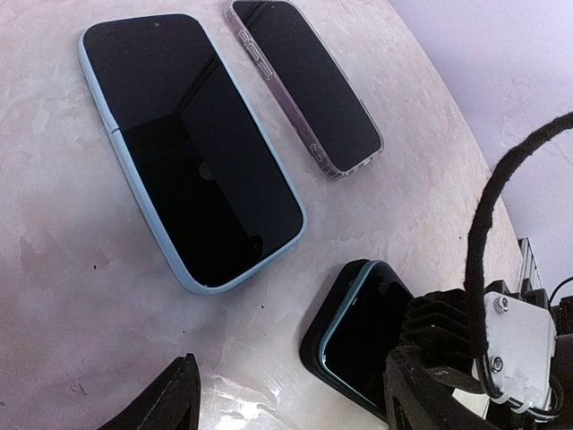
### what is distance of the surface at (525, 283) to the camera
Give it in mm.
roughly 426 mm

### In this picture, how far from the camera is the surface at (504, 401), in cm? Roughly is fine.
roughly 9 cm

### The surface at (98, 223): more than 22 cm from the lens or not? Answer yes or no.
no

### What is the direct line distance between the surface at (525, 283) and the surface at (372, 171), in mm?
roughly 422 mm

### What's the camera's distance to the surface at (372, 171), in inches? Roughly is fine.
roughly 9 in

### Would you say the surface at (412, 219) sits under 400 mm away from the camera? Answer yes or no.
yes

